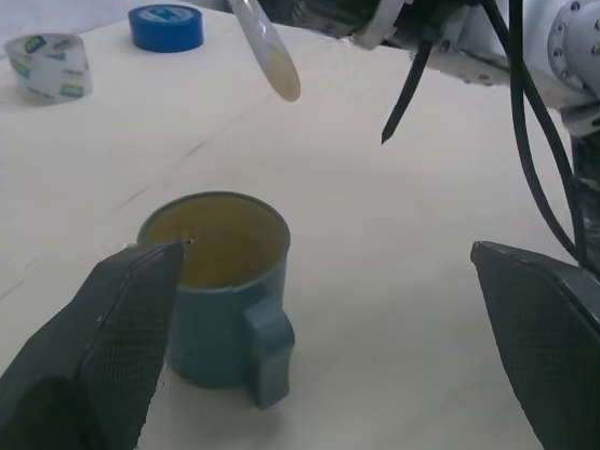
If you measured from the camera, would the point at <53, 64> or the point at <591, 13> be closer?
The point at <591, 13>.
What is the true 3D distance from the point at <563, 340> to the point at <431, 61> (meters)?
About 0.208 m.
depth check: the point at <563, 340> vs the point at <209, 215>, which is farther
The point at <209, 215>.
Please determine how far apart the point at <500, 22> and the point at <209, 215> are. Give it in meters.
About 0.184 m.
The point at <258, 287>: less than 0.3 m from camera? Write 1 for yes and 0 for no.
1
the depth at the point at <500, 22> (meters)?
About 0.209 m.
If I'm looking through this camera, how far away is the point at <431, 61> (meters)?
About 0.241 m.
